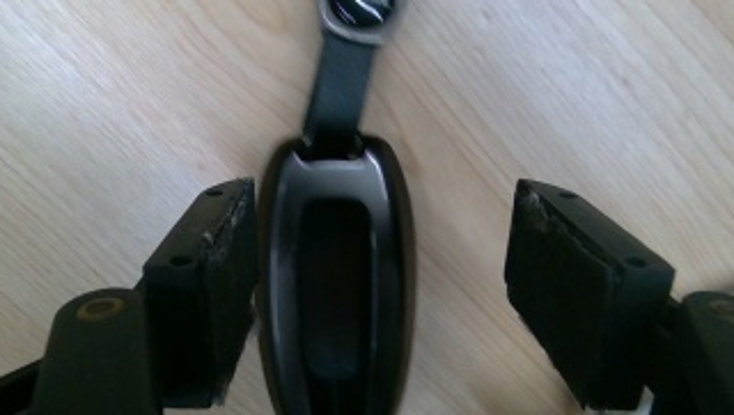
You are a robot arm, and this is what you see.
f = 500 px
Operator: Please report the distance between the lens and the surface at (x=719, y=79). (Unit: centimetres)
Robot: 13.6 cm
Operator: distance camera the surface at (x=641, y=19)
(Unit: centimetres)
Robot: 13.0 cm
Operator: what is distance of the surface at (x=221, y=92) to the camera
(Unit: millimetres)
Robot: 124 mm
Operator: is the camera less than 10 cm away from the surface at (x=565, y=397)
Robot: no
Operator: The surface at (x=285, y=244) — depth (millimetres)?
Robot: 109 mm
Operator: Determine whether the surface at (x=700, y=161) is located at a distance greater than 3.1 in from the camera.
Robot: yes
